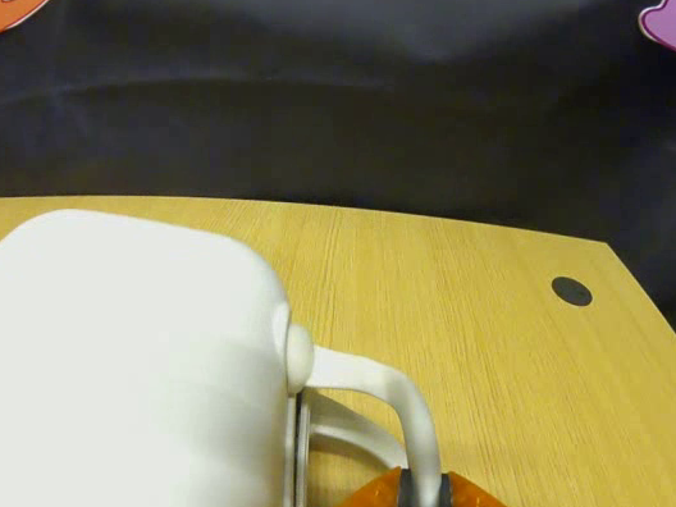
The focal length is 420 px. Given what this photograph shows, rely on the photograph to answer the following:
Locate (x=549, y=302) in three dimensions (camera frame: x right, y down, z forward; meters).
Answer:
(0.223, 0.056, 0.385)

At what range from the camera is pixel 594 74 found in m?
0.357

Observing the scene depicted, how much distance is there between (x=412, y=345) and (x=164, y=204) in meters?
0.364

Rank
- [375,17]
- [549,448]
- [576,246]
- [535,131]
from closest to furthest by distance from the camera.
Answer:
[549,448] < [375,17] < [535,131] < [576,246]

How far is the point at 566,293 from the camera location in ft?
1.315

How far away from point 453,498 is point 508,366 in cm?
23.6

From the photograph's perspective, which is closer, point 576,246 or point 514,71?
point 514,71

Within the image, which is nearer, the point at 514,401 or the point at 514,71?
the point at 514,401

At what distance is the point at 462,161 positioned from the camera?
1.473 ft

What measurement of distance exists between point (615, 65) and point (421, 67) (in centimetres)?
22.7

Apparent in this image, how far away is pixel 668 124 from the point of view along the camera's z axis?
37.2cm

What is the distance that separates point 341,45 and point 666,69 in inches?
15.21

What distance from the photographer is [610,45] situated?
1.079 ft

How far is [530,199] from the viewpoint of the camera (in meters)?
0.473

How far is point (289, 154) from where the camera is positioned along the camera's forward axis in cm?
45.7

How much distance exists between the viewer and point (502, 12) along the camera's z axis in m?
0.331

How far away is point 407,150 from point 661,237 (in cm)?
41.3

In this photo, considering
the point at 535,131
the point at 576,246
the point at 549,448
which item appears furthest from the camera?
the point at 576,246

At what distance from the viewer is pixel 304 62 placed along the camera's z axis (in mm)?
387

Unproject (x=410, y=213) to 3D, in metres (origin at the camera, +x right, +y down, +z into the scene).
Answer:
(0.089, -0.058, 0.501)

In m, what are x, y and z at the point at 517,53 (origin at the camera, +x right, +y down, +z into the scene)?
(0.173, -0.253, 0.358)

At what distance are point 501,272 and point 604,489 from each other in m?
0.281
